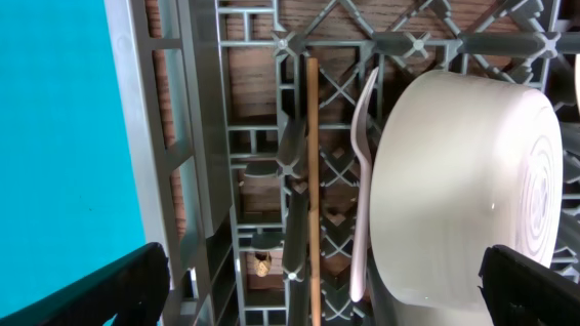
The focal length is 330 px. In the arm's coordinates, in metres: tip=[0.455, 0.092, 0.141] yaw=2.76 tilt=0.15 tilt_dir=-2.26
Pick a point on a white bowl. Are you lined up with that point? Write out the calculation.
White bowl: at (467, 180)
Where the gripper would land: (317, 142)
Error right in the image ~ 0.052 m
Error up in the image ~ 0.012 m, ignoring height (the point only appears below the landing spot because of the viewpoint)
Image right, in the arm's axes = (cos(yaw), sin(yaw)) = (cos(2.76), sin(2.76)) = (-0.928, 0.372)
Image up, in the arm's axes = (-sin(yaw), cos(yaw)) = (-0.372, -0.928)
Move = error right * image right + error up * image up = 0.052 * (-0.928, 0.372) + 0.012 * (-0.372, -0.928) = (-0.053, 0.008) m
Target = tip + move = (0.455, 0.092) + (-0.053, 0.008) = (0.402, 0.100) m
Distance to move = sqrt((-0.053)**2 + 0.008**2) = 0.054 m
Lined up (within 0.02 m)? 0.054 >= 0.02, so no
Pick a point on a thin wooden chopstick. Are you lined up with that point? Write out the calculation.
Thin wooden chopstick: at (313, 64)
Where the gripper would land: (317, 142)
Error right in the image ~ -0.002 m
Error up in the image ~ 0.048 m
Image right, in the arm's axes = (cos(yaw), sin(yaw)) = (cos(2.76), sin(2.76)) = (-0.928, 0.372)
Image up, in the arm's axes = (-sin(yaw), cos(yaw)) = (-0.372, -0.928)
Move = error right * image right + error up * image up = -0.002 * (-0.928, 0.372) + 0.048 * (-0.372, -0.928) = (-0.016, -0.045) m
Target = tip + move = (0.455, 0.092) + (-0.016, -0.045) = (0.439, 0.047) m
Distance to move = sqrt((-0.016)**2 + (-0.045)**2) = 0.048 m
Lined up (within 0.02 m)? 0.048 >= 0.02, so no
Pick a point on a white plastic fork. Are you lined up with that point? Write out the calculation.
White plastic fork: at (359, 125)
Where the gripper would land: (317, 142)
Error right in the image ~ 0.025 m
Error up in the image ~ 0.012 m
Image right, in the arm's axes = (cos(yaw), sin(yaw)) = (cos(2.76), sin(2.76)) = (-0.928, 0.372)
Image up, in the arm's axes = (-sin(yaw), cos(yaw)) = (-0.372, -0.928)
Move = error right * image right + error up * image up = 0.025 * (-0.928, 0.372) + 0.012 * (-0.372, -0.928) = (-0.028, -0.002) m
Target = tip + move = (0.455, 0.092) + (-0.028, -0.002) = (0.427, 0.090) m
Distance to move = sqrt((-0.028)**2 + (-0.002)**2) = 0.028 m
Lined up (within 0.02 m)? 0.028 >= 0.02, so no
